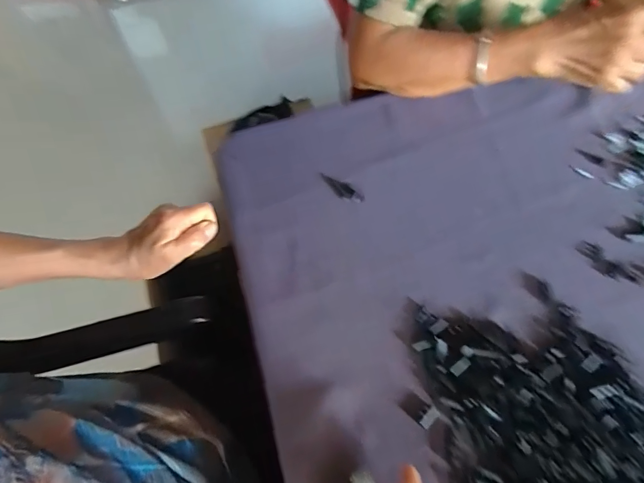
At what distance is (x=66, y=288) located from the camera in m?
0.422

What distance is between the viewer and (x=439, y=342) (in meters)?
0.344

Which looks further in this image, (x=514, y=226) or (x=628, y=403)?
(x=514, y=226)

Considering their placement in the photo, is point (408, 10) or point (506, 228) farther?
point (408, 10)

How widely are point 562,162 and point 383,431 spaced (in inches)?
14.33

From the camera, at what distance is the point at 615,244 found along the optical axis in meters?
0.392

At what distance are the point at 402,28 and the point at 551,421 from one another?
0.452 m

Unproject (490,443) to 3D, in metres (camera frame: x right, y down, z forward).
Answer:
(0.132, 0.158, 0.303)

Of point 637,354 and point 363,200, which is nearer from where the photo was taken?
point 637,354

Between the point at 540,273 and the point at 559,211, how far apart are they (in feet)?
0.275

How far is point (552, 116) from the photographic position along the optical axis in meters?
0.487

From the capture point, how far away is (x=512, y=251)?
39.4cm

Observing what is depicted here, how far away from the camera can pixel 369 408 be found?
1.087 feet

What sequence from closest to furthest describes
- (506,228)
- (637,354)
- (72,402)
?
1. (72,402)
2. (637,354)
3. (506,228)

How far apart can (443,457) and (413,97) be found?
0.424 meters

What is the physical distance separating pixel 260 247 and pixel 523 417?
11.11 inches

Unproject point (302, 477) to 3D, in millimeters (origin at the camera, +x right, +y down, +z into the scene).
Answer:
(-16, 189, 310)

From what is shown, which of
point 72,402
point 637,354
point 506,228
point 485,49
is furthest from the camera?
point 485,49

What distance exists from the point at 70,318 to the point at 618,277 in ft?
1.852

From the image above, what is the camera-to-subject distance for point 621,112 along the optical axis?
482 mm

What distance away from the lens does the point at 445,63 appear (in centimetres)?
48.0

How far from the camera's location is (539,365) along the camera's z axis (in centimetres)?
33.3

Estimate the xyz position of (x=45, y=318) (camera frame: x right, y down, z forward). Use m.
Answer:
(-0.294, 0.082, 0.411)
